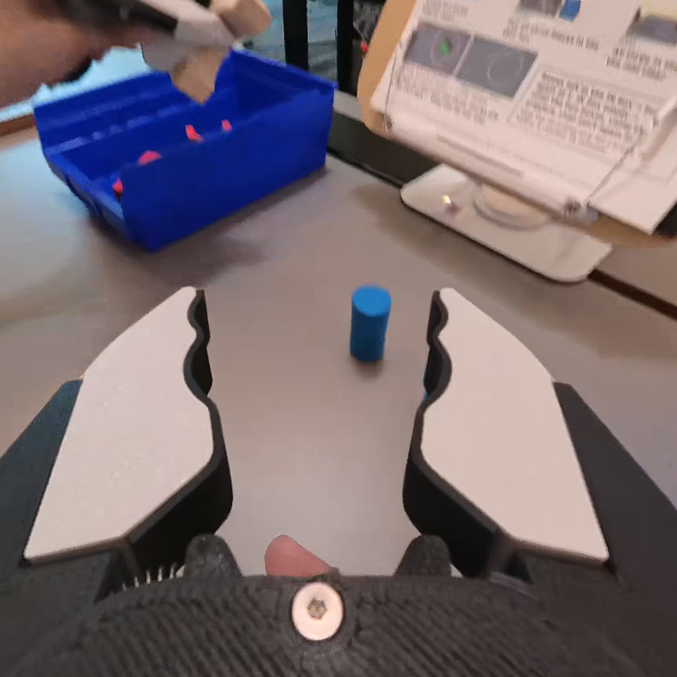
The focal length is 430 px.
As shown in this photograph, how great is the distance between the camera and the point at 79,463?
0.071 meters

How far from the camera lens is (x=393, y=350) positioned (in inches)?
14.55

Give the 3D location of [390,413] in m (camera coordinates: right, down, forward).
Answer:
(0.038, 0.055, 0.332)

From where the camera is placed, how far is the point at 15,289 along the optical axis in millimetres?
404

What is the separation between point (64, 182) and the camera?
0.478m

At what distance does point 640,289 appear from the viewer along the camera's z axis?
1.396 ft

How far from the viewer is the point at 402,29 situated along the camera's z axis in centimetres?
40.5

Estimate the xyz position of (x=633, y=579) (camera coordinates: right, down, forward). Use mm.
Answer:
(39, 32, 61)

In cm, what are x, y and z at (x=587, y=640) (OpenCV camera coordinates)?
(2.8, 3.4, 5.2)

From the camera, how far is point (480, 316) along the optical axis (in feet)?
0.368

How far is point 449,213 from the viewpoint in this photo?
491 mm

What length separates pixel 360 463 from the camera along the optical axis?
306 mm
